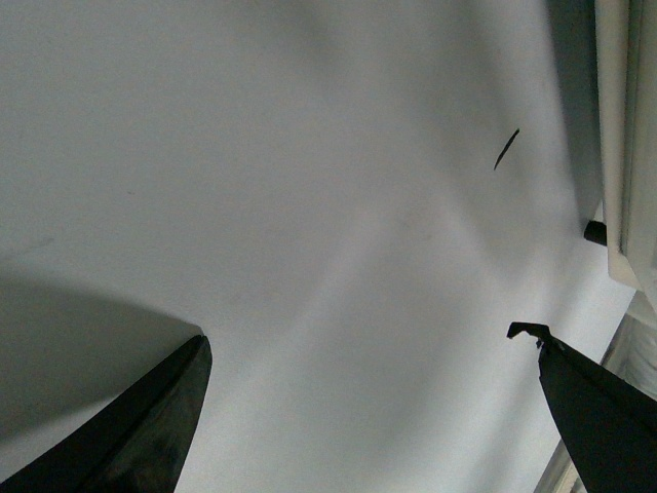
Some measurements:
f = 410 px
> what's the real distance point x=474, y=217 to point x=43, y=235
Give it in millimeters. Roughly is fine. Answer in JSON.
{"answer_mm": 158}
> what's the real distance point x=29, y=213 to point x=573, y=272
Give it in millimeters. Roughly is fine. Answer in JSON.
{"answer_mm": 389}
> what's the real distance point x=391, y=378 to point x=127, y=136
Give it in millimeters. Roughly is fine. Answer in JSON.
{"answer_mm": 141}
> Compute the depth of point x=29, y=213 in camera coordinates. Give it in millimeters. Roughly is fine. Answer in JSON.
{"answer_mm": 67}
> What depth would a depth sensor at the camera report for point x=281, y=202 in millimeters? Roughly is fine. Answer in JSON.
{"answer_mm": 101}
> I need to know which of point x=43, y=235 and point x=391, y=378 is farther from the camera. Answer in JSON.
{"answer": "point x=391, y=378"}
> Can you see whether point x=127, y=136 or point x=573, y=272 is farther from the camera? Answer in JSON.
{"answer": "point x=573, y=272"}
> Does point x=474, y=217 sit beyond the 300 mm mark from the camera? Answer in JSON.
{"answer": false}
